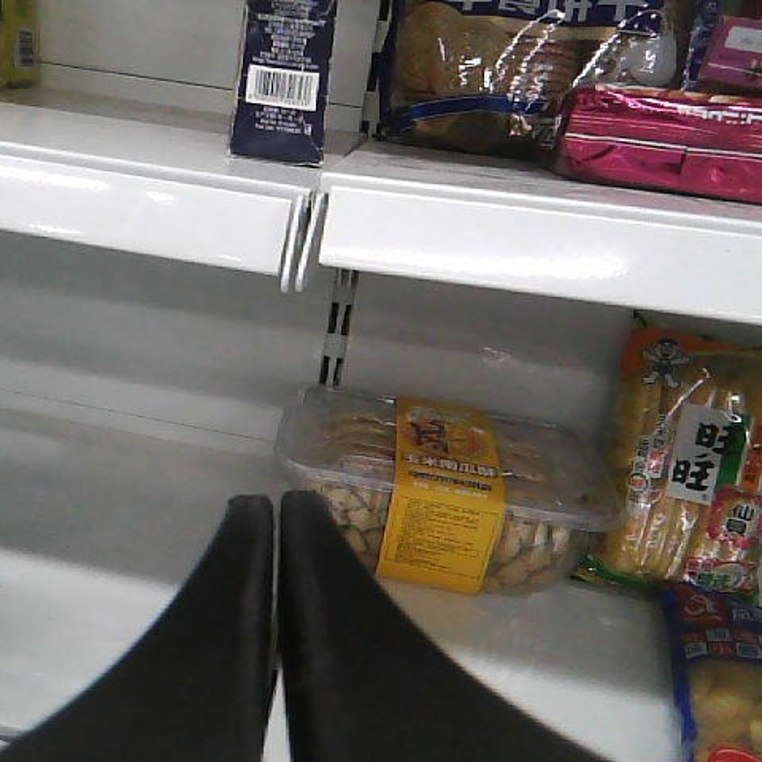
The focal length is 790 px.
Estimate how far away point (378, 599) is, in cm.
8.7
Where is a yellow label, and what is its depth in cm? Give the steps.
Pixel: (448, 494)
Edges: (394, 490), (506, 504)
Size in the image = √((506 − 394)² + (504 − 490)²) = 113 px
Physical size ≈ 7.2 cm
Depth = focal length × physical size / size in the image = 790 × 7.2 / 113 = 50.3 cm
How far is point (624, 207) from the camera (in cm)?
26.8
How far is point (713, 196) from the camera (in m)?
0.346
